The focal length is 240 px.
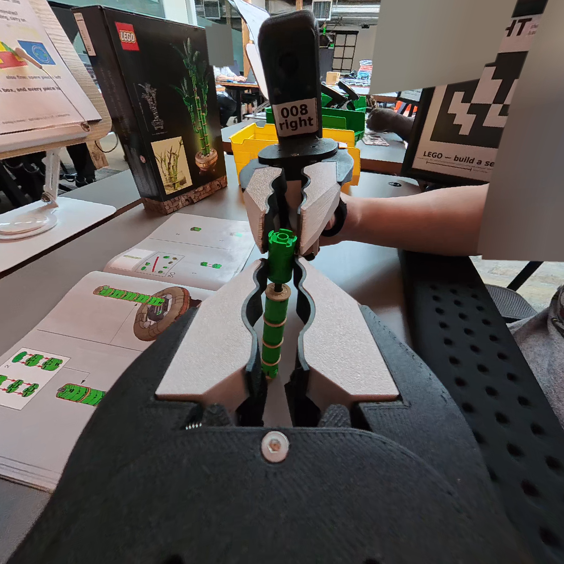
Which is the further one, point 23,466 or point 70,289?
point 70,289

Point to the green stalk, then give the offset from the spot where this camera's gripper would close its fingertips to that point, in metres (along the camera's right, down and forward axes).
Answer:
[273, 332], offset (-0.006, 0.050, 0.016)

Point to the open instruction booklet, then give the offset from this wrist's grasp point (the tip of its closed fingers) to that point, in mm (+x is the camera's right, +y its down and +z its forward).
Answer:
[91, 329], offset (-197, 64, 93)

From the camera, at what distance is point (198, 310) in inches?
3.68

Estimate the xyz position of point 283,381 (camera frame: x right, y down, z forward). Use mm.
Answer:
(1, 91, 217)

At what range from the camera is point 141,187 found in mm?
435

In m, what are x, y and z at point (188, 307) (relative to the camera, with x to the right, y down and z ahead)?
(-0.105, 0.028, 0.266)

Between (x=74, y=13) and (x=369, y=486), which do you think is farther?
(x=74, y=13)

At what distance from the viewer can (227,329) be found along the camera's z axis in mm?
84

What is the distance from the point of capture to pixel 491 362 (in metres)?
0.217

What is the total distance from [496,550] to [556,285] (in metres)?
2.211

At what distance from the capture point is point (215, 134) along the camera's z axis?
49.0 cm

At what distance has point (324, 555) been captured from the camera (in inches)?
1.48

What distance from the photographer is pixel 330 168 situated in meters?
0.182

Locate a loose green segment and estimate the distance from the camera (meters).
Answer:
(281, 258), 0.130 meters

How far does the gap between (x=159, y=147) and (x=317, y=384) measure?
1.524 ft

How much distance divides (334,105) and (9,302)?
1.185 metres

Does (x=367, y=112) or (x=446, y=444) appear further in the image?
(x=367, y=112)

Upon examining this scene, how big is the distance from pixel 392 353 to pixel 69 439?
0.778 feet

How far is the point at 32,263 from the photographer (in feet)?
1.068
